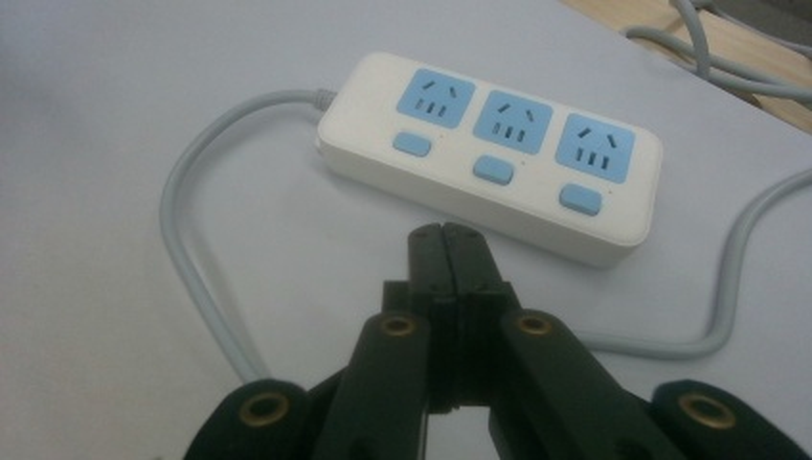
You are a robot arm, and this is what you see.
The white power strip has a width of seven centimetres.
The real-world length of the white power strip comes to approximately sixteen centimetres.
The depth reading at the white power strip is twenty centimetres.
